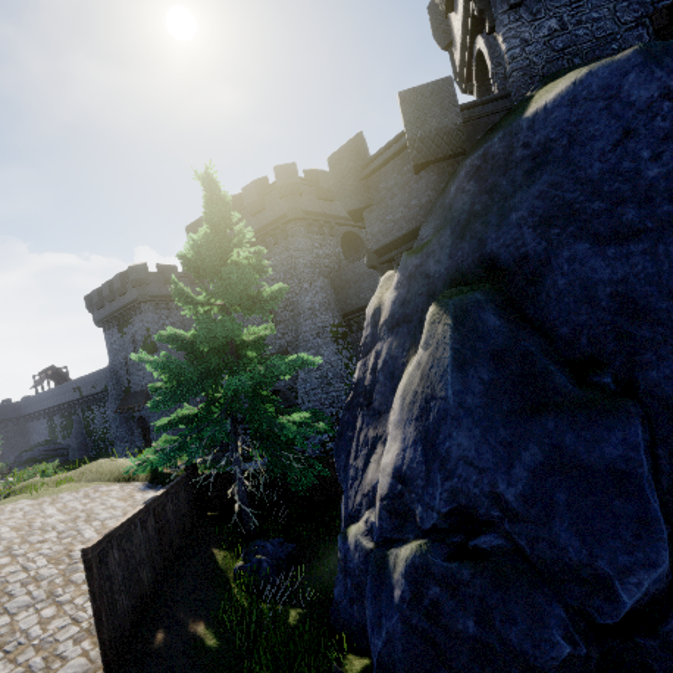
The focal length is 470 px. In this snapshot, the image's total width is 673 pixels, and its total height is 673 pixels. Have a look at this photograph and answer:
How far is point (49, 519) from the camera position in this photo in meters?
13.2

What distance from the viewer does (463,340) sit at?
7.81m

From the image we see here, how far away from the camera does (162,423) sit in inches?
554

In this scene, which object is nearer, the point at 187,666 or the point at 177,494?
the point at 187,666

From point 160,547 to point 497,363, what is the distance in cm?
806

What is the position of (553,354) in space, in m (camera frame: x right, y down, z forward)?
(3.47, 0.30, 7.41)

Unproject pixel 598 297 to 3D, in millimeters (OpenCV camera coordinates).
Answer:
(4248, -619, 7515)

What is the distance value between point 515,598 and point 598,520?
150 centimetres

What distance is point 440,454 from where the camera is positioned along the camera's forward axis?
23.3ft

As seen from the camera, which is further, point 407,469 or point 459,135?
point 459,135

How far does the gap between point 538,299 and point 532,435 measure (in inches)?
104

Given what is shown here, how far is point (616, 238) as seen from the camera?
25.1 feet

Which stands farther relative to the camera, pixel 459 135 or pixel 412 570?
pixel 459 135

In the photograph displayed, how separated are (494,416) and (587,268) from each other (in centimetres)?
307

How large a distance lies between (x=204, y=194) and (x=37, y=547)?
34.6ft

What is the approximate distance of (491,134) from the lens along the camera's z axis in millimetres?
11163

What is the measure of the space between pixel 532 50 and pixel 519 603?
12.5m

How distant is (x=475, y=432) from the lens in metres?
6.97

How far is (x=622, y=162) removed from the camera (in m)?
7.98

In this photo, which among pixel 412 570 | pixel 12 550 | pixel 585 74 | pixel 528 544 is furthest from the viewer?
pixel 12 550

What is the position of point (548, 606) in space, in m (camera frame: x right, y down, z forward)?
(2.70, 3.43, 5.77)

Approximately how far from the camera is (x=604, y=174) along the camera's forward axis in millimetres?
8125

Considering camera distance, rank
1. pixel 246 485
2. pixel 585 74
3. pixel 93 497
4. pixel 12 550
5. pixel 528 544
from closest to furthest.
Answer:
pixel 528 544 < pixel 585 74 < pixel 12 550 < pixel 246 485 < pixel 93 497
